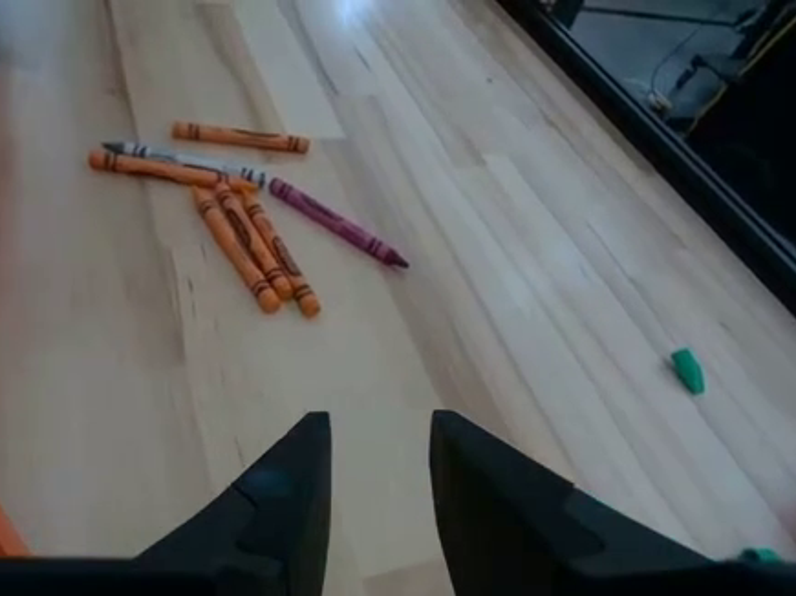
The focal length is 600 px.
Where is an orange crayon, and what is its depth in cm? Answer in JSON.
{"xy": [225, 229], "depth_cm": 30.8}
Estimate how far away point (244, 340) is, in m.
0.27
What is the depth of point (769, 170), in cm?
204.0
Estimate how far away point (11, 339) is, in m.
0.25
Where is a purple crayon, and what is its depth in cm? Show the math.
Position in the image: (286, 192)
Opposite edges: (270, 183), (407, 267)
Apparent span = sqrt((407 - 270)^2 + (267 - 183)^2) = 161 px
Physical span ≈ 9.2 cm
Depth = focal length * physical span / apparent span = 600 * 9.2 / 161 = 34.3 cm
